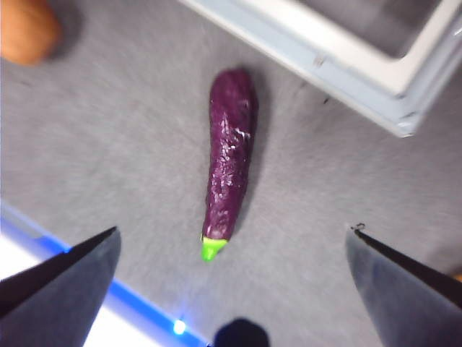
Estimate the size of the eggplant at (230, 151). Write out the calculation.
Actual span ≈ 14.7 cm
Edge pixels: (226, 242), (235, 69)
Apparent span = √((235 - 226)² + (242 - 69)²) = 173 px
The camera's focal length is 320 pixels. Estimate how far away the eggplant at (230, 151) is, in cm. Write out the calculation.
Distance = focal length × actual span / apparent span = 320 × 14.7 / 173 = 27.2 cm
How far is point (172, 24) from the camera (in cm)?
29.2
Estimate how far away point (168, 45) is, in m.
0.294
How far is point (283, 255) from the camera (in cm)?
30.5
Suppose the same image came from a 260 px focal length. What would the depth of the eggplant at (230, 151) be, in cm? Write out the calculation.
Distance = focal length × actual span / apparent span = 260 × 14.7 / 173 = 22.1 cm
